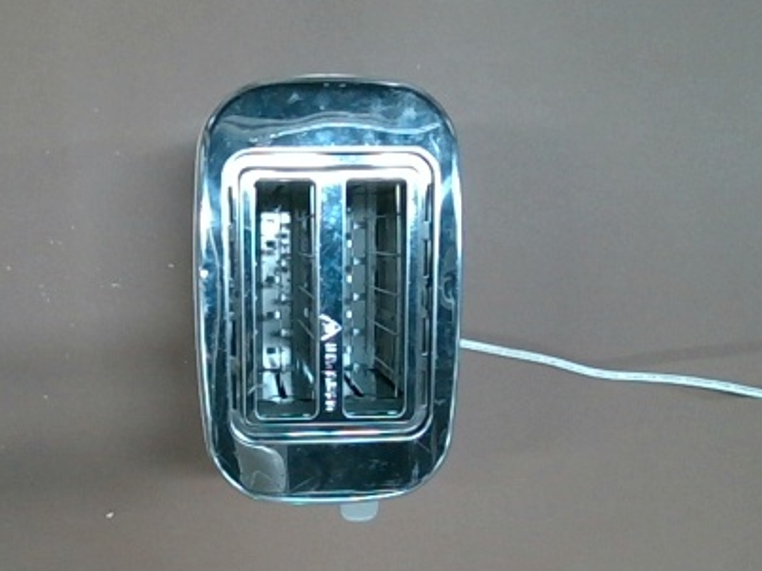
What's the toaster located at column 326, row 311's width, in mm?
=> 156 millimeters
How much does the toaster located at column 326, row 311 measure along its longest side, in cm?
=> 25 centimeters
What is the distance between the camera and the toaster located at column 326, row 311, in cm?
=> 43 centimeters
